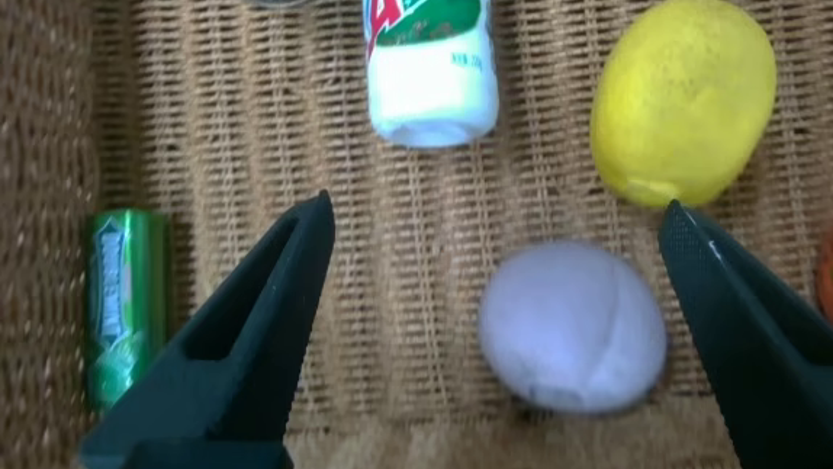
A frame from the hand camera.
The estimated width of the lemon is 6 cm.
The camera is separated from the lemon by 16 cm.
